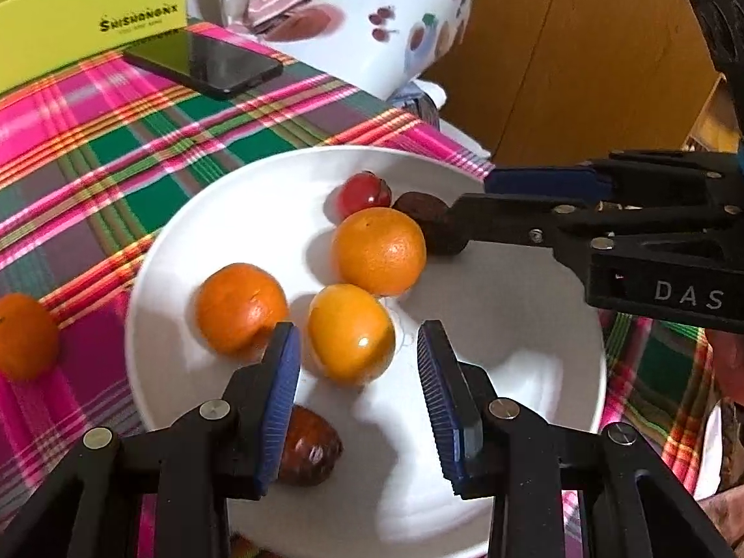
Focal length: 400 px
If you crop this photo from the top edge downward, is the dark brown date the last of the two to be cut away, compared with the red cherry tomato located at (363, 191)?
yes
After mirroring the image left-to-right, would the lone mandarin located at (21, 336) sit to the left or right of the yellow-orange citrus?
right
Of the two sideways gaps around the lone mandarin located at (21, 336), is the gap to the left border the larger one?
no
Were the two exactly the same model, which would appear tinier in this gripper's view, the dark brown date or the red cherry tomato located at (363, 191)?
the red cherry tomato
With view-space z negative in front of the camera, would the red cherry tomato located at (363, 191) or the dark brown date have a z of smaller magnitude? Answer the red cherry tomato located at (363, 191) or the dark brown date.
the dark brown date
